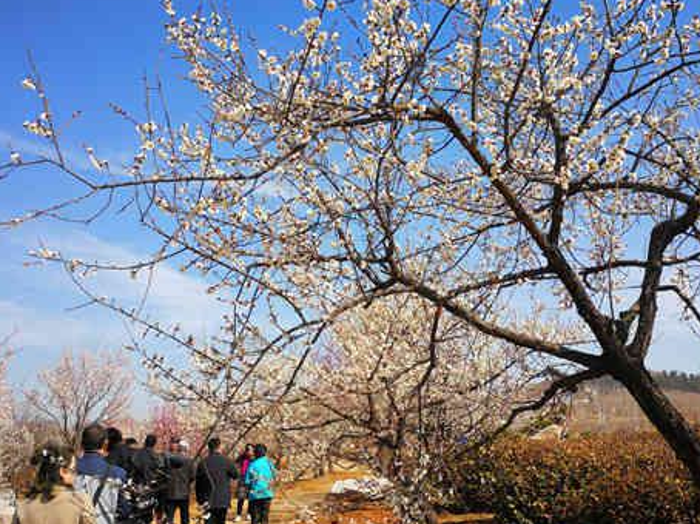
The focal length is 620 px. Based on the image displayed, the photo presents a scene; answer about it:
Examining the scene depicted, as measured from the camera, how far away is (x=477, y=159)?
12.7 ft

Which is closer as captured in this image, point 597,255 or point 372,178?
point 372,178

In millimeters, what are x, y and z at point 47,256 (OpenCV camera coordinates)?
(-1740, -32, 3622)

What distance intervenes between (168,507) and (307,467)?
11.1 feet

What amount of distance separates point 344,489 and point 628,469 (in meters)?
6.78

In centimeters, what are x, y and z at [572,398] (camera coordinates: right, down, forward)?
(226, 138, 632)

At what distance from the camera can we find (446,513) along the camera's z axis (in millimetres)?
11448

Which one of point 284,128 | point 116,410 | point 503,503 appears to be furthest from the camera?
point 116,410

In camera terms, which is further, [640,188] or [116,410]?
[116,410]

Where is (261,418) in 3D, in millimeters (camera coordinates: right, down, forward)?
(-437, 772, 3110)

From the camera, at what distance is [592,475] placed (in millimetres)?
8839

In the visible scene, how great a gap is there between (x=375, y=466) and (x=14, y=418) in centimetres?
3089

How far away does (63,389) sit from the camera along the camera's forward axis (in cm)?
3168

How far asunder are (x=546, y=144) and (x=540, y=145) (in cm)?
41

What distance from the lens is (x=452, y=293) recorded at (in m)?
3.89

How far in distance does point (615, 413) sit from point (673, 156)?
38.2 m

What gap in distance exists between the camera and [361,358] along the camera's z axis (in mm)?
8757

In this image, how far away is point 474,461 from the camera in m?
11.0

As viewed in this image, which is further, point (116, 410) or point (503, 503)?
point (116, 410)

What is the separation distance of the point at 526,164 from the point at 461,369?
502 centimetres

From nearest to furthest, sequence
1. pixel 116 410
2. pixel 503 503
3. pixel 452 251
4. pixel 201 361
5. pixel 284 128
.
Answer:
pixel 284 128 < pixel 201 361 < pixel 452 251 < pixel 503 503 < pixel 116 410

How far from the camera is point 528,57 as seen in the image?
140 inches

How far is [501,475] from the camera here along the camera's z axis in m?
10.1
